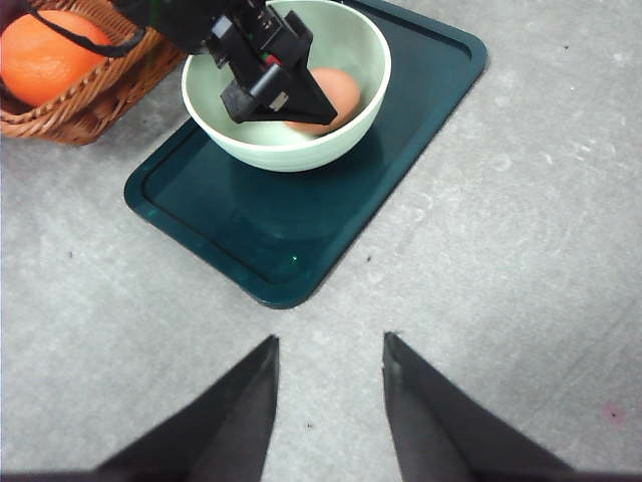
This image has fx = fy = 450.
The estimated depth of pixel [587, 253] from the camera is 0.285 m.
The distance from the camera to pixel [127, 89] is 0.353 m.
The estimated distance from pixel [121, 323] to pixel [568, 412] is 0.267 m.
A string stretched from pixel [187, 80] to pixel [164, 455] would measure 0.266 m.
Straight-line distance, pixel [587, 253] to pixel [127, 89]: 0.347 m.
The distance between the lens and pixel [187, 80] is 0.290 m.
Pixel [454, 346] lies at roughly 0.266 m from the camera.
